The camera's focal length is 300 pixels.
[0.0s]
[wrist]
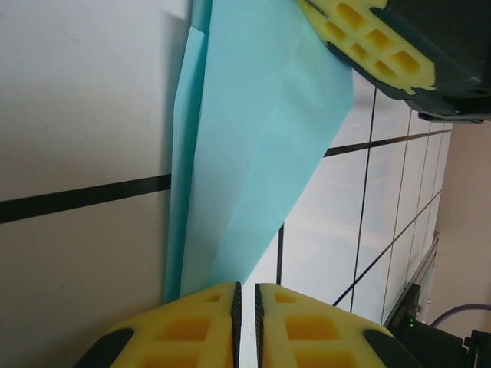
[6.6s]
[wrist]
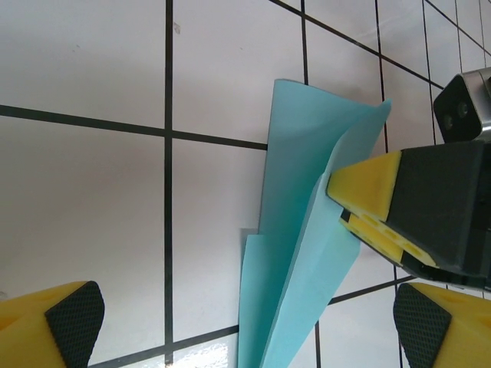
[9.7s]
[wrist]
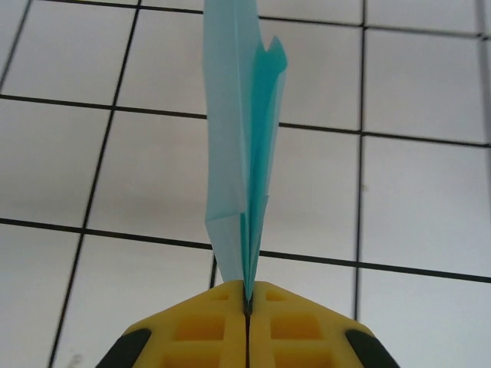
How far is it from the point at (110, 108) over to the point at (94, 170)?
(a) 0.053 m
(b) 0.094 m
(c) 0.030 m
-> (a) 0.053 m
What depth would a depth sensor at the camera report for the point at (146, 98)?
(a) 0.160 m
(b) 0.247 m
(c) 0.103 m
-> (b) 0.247 m
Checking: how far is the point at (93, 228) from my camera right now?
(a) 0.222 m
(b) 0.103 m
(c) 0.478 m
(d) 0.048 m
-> (a) 0.222 m
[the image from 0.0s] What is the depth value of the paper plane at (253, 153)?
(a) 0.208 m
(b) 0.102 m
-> (b) 0.102 m
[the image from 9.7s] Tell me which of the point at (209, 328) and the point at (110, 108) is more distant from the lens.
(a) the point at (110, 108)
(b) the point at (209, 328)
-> (a) the point at (110, 108)
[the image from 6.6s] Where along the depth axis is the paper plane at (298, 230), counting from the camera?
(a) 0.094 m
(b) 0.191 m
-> (b) 0.191 m
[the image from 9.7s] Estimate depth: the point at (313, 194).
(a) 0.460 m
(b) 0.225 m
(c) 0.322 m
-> (b) 0.225 m
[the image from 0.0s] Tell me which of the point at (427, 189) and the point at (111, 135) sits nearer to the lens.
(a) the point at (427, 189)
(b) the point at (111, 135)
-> (b) the point at (111, 135)
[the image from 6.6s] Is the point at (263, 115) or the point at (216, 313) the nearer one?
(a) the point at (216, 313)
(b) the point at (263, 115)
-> (a) the point at (216, 313)
